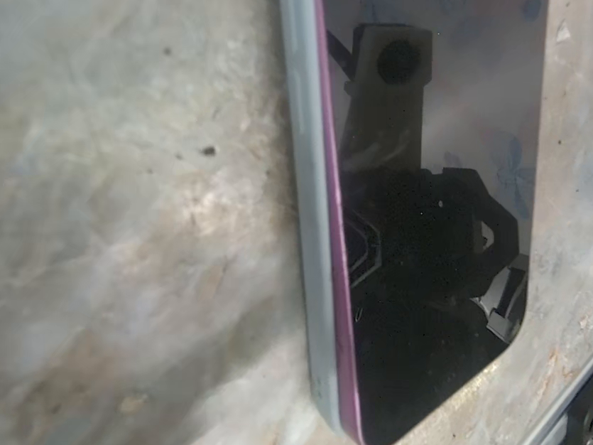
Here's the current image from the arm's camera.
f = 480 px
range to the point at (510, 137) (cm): 11.8
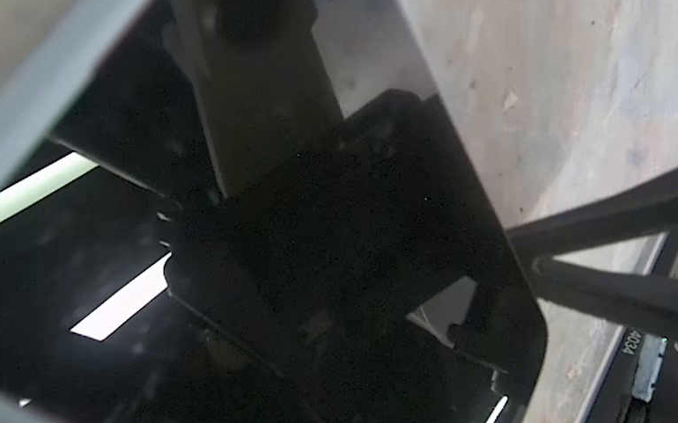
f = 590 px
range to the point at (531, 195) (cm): 18.9
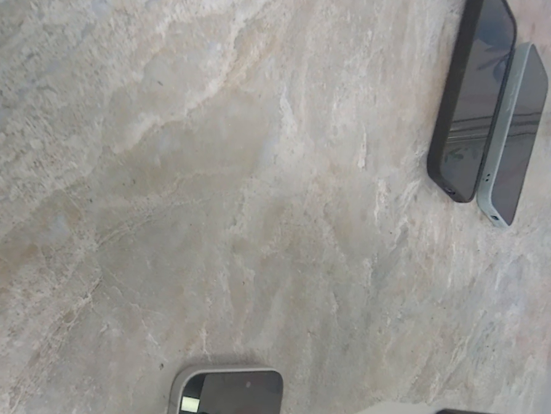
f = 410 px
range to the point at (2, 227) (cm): 12.5
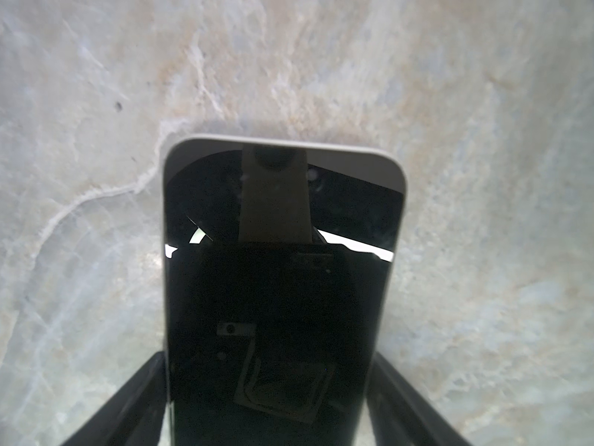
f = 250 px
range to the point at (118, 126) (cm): 7.1
